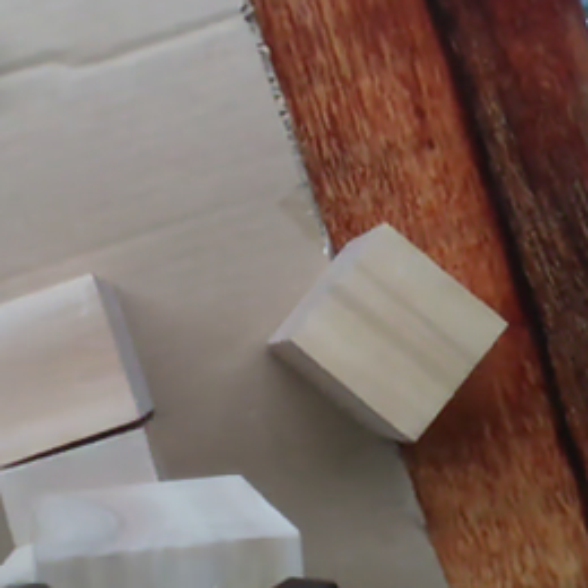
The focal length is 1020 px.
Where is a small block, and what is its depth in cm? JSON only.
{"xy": [53, 381], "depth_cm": 38.3}
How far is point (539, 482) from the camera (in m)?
0.436
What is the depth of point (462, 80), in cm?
44.2
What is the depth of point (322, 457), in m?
0.437
